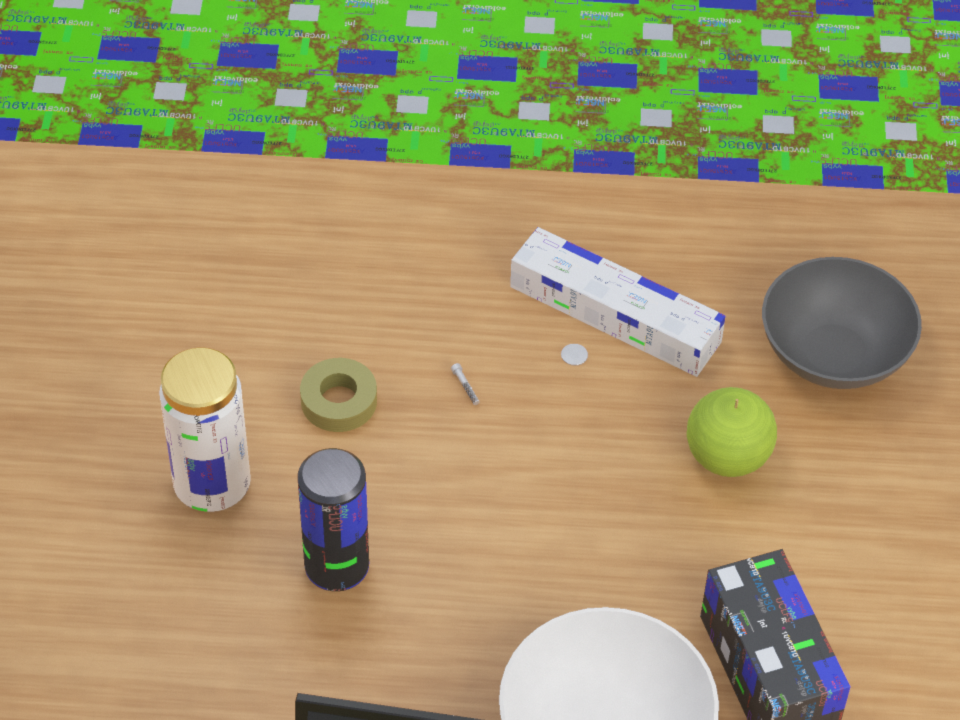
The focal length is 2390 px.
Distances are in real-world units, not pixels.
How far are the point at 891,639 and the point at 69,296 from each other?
778 millimetres

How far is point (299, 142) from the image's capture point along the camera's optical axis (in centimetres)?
307.6

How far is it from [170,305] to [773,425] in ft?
1.792

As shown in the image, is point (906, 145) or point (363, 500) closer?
point (363, 500)

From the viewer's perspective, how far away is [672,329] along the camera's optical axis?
2.061m

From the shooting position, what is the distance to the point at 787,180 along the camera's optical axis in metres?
3.048

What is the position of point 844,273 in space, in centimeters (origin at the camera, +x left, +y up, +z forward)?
(-32.2, 7.6, 210.9)

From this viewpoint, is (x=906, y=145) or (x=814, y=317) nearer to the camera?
(x=814, y=317)

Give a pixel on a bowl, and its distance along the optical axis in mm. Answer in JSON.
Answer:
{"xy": [841, 322], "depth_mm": 2113}

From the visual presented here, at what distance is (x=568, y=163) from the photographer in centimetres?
306.1

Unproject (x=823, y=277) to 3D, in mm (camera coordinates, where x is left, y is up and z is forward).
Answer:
(-304, 73, 2111)

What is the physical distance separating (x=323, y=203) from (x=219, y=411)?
0.368 meters

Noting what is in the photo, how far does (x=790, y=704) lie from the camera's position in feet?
5.907

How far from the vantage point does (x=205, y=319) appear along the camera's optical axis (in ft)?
6.922

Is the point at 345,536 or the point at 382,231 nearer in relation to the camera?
the point at 345,536

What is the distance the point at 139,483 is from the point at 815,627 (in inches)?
22.71

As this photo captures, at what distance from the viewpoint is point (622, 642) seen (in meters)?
1.887

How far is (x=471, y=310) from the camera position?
2121mm

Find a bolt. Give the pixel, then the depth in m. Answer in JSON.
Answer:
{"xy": [464, 382], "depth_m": 2.062}
